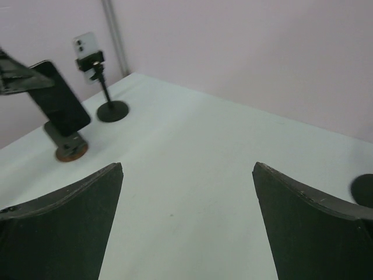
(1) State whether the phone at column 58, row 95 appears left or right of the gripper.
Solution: Left
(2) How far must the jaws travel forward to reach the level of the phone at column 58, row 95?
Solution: 0.275 metres
